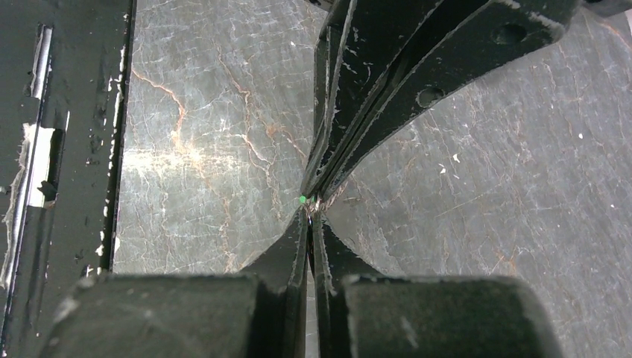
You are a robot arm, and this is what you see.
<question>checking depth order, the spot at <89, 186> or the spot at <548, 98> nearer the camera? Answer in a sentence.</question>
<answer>Between the spot at <89, 186> and the spot at <548, 98>, the lens is nearest to the spot at <89, 186>.</answer>
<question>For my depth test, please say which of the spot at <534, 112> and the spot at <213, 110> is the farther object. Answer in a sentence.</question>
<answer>Between the spot at <534, 112> and the spot at <213, 110>, the one lying at greater depth is the spot at <534, 112>.</answer>
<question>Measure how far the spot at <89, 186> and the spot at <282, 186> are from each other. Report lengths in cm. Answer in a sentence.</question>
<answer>A string stretched from the spot at <89, 186> to the spot at <282, 186> would measure 16.9 cm.</answer>
